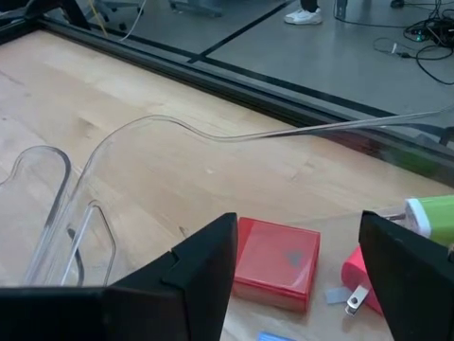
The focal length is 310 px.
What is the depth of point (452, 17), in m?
2.078
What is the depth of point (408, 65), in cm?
190.1
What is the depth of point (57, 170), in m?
0.303
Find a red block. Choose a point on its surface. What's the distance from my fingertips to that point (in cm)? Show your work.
Where the fingertips would meet: at (297, 225), depth ≈ 10.9 cm
Red block: at (276, 260), depth ≈ 18.5 cm
Forward = object depth - fingertip depth = 18.5 - 10.9 = 7.6 cm
Right of the fingertips ≈ -0.5 cm
Down from the fingertips ≈ 3.5 cm
Total distance = sqrt(forward^2 + right^2 + down^2) = sqrt(7.6^2 + (-0.5)^2 + 3.5^2) = 8.4 cm
